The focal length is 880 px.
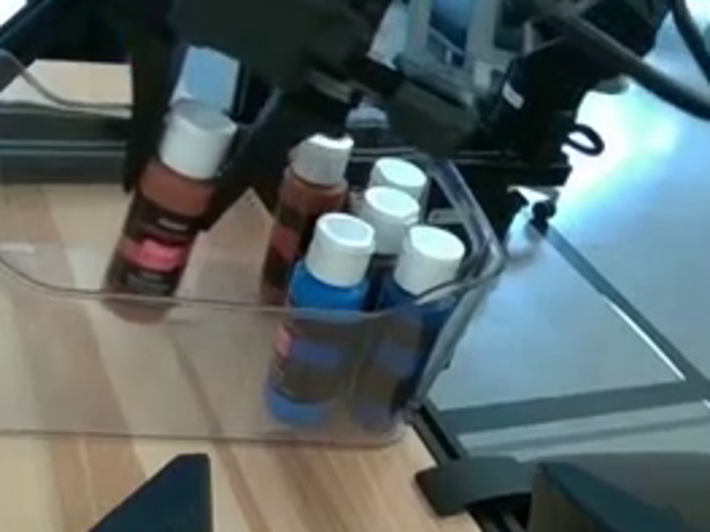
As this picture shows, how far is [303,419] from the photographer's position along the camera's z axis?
15.76 inches

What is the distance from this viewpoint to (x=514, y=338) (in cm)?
206.4

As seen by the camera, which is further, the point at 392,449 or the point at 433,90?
the point at 392,449

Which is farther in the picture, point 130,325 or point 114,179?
point 114,179

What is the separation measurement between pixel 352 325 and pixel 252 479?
0.275 feet

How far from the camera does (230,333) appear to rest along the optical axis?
356 mm

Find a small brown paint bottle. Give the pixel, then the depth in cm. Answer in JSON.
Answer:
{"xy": [166, 201], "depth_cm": 35.7}

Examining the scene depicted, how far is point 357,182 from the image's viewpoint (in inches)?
18.20

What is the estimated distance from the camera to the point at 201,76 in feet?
1.174

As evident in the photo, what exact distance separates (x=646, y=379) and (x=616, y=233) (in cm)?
71.7

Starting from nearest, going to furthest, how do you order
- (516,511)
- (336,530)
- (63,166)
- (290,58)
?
1. (290,58)
2. (336,530)
3. (516,511)
4. (63,166)

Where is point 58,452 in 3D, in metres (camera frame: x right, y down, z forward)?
(-0.129, 0.081, 0.368)

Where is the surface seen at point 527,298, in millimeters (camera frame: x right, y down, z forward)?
(434, 86, 2234)

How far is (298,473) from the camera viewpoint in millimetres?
394

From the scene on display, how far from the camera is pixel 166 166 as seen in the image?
35.3 cm

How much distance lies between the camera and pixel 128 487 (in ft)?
1.189

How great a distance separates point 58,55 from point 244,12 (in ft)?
0.892

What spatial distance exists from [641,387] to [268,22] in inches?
75.25
